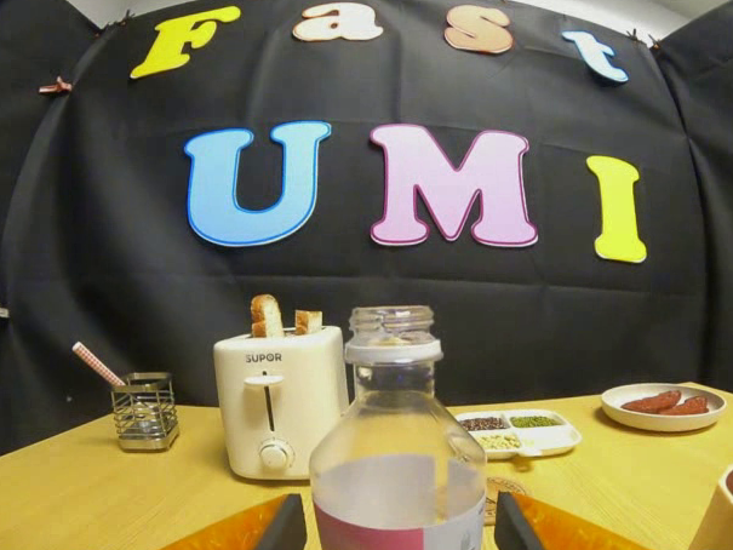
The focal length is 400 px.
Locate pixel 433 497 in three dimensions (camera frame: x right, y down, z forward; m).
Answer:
(0.019, 0.078, 0.102)

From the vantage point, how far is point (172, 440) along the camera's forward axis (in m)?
0.431

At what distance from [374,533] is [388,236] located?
655 millimetres

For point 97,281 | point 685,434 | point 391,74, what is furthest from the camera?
point 391,74

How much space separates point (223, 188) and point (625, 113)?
103.9 cm

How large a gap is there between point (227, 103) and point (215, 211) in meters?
0.301

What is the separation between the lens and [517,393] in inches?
27.68

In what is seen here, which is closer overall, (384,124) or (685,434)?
(685,434)

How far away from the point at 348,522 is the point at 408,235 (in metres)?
0.658

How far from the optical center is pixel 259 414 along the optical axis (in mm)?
323

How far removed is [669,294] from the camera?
0.776m

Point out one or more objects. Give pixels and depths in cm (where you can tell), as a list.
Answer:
- pale wooden counter (23, 516)
- orange coaster (503, 485)
- white toaster (279, 400): 32.6 cm
- small plate (664, 406): 41.6 cm
- clear bottle (400, 516)
- white divided tray (520, 434): 39.9 cm

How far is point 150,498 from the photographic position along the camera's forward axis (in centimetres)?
27.4

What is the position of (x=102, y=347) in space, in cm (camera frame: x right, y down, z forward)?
(-55.4, 14.1, 67.9)

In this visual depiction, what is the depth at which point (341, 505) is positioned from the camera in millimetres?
107

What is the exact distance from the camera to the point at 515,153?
78.0cm

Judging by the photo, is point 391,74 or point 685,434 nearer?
point 685,434

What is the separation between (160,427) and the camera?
41.1cm
